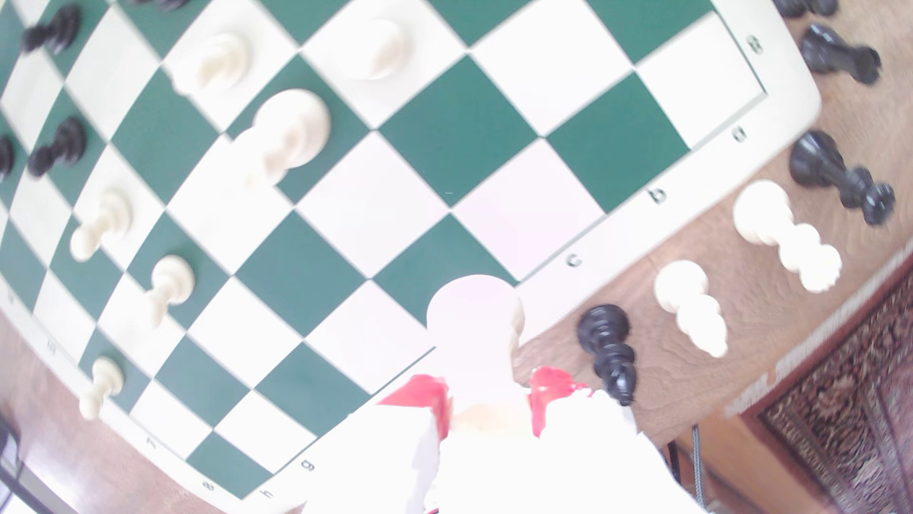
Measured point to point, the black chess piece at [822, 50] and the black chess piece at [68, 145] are 27.1 centimetres apart.
